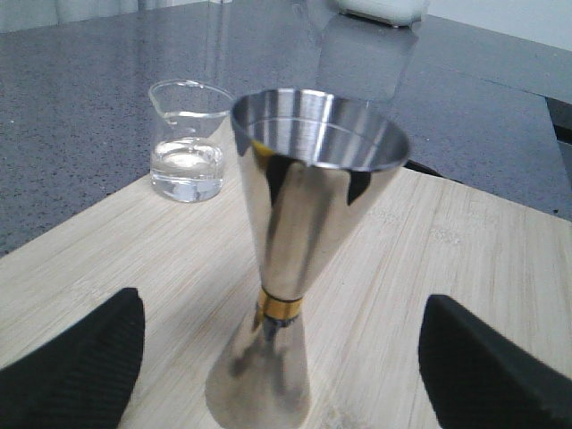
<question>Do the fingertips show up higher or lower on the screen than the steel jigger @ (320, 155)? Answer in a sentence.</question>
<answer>In the camera image, the fingertips appear lower than the steel jigger @ (320, 155).</answer>
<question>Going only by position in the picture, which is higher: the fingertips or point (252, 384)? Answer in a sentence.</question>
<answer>In the picture, the fingertips appear higher than point (252, 384).</answer>
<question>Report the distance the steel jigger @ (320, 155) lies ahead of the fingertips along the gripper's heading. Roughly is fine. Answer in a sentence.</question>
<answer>Along where the gripper points, the separation between its tips and the steel jigger @ (320, 155) is 29 millimeters.</answer>
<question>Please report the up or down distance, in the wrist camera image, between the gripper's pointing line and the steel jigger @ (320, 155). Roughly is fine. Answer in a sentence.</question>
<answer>The TCP, moving up or down in the tool frame to center on the steel jigger @ (320, 155), needs to go 37 millimeters up.</answer>
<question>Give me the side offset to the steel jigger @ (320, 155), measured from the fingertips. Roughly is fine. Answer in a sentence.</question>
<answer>The side-to-side move that centers the gripper on the steel jigger @ (320, 155) is 11 millimeters to the right.</answer>
